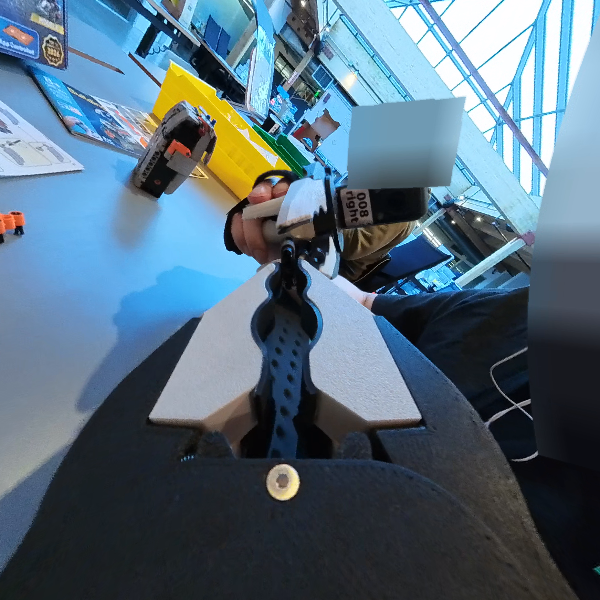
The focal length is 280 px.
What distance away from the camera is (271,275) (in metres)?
0.12

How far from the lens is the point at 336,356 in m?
0.08

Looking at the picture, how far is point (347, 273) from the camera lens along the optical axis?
4.431 ft

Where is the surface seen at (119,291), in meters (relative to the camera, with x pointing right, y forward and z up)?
(-0.153, 0.228, 0.008)

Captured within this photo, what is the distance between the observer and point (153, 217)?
328 millimetres

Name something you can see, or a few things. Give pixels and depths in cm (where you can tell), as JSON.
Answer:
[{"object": "green bin", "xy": [282, 146]}, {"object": "product box", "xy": [14, 5], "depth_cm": 26.7}, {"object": "grey table", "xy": [68, 298], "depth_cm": 19.3}, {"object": "yellow bin", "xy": [218, 130]}]

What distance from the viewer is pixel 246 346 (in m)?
0.08

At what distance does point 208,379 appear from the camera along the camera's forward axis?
74 millimetres

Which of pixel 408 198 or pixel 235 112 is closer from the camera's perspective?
pixel 408 198

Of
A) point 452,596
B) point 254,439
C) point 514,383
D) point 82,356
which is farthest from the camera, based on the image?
point 514,383

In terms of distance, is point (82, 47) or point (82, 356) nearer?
point (82, 356)

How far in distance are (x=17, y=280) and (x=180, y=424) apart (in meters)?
0.20

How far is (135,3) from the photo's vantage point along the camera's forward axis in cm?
187.1

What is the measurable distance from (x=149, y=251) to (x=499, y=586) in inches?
12.60

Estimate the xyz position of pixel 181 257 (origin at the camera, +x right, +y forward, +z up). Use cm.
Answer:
(-14.0, 31.8, 5.1)

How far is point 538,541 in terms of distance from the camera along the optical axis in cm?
4.9

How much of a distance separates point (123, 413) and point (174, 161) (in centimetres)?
34.8

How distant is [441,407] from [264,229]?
21.8cm
